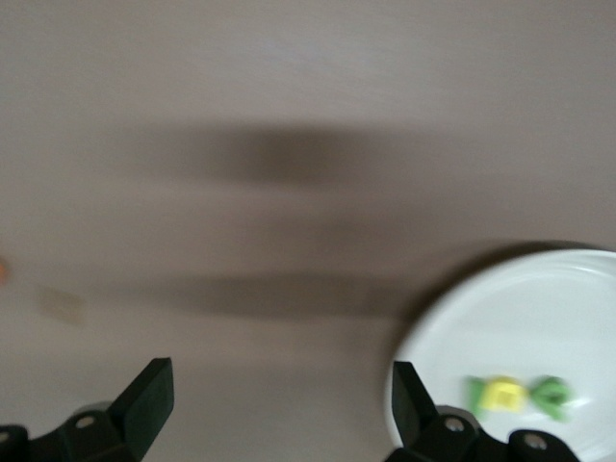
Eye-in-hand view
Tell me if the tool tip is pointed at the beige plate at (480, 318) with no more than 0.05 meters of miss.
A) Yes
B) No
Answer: B)
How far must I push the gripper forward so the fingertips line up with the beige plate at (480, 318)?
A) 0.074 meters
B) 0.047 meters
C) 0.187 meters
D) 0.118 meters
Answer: A)
